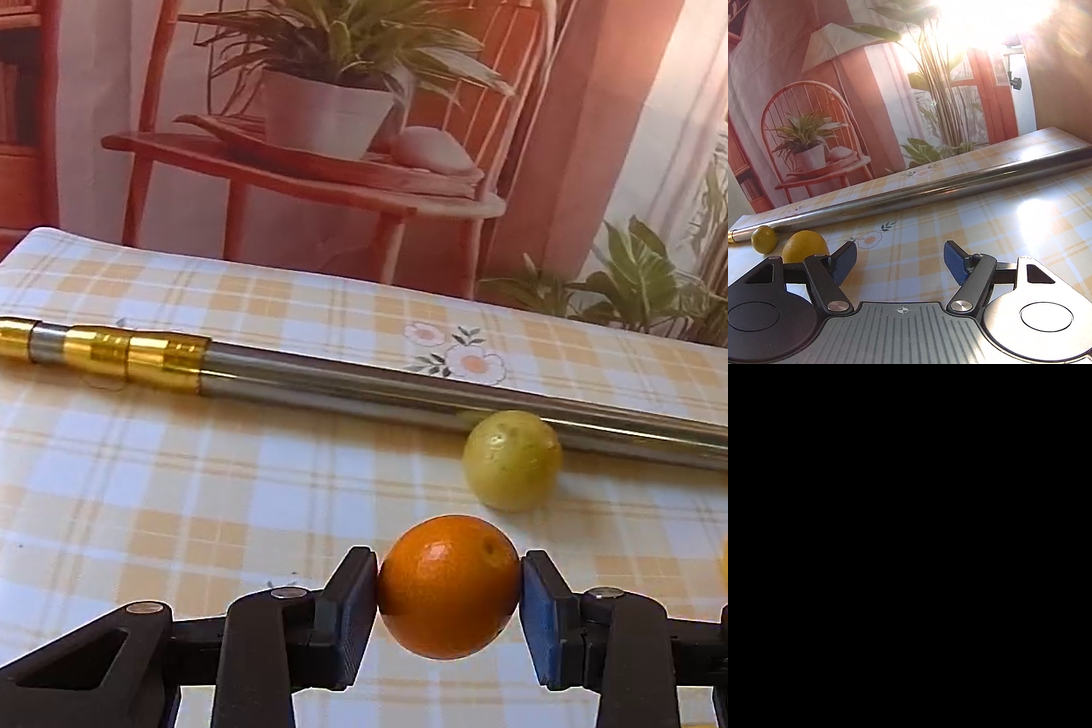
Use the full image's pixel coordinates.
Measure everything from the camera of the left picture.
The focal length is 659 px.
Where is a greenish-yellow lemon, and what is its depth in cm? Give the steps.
Pixel: (511, 461)
Opposite edges: (491, 508), (531, 413)
Span in pixels = sqrt((531 - 491)^2 + (508 - 413)^2) = 103 px
Actual span: about 4.6 cm
Depth = focal length * actual span / span in pixels = 659 * 4.6 / 103 = 29.4 cm
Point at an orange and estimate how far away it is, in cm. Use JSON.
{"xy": [450, 585], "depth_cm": 12.5}
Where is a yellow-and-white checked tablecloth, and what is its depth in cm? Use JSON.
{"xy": [63, 500], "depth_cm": 24.2}
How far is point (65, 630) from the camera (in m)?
0.20
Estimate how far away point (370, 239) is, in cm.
69.7
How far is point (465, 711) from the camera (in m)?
0.22
